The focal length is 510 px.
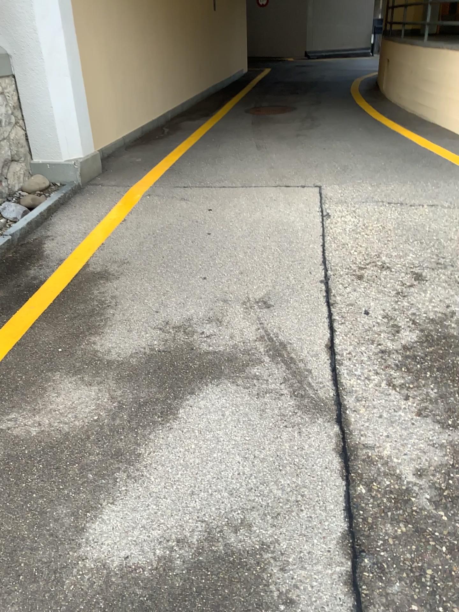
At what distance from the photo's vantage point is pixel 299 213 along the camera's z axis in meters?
3.89

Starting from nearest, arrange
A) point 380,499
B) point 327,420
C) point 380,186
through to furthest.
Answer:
point 380,499, point 327,420, point 380,186

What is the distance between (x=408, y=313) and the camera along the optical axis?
267 centimetres

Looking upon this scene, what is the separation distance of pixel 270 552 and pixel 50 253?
262 cm

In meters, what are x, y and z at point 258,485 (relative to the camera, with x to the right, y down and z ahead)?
(0.10, 0.65, 1.78)

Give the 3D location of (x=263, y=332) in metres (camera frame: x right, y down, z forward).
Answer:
(0.18, 0.17, 2.58)

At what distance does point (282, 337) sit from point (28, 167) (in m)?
3.12

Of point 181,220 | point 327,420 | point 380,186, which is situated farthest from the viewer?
point 380,186

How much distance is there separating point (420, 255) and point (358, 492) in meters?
1.93

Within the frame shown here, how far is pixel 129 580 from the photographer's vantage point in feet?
5.00

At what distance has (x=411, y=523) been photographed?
1.62 metres

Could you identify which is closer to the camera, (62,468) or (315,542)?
(315,542)

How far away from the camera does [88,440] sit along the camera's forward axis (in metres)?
2.01

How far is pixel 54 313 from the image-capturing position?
2881 millimetres

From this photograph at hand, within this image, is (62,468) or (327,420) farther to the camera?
(327,420)

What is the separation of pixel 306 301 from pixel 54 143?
9.68 feet

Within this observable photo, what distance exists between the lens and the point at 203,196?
4.28 meters

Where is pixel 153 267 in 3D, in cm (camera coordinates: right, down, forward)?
(-49, -20, 327)

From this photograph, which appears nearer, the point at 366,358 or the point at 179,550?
the point at 179,550

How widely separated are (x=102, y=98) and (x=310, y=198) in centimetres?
228

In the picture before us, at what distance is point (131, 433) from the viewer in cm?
203

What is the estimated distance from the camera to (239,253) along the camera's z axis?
3354 mm

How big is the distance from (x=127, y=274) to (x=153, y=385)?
3.68 feet
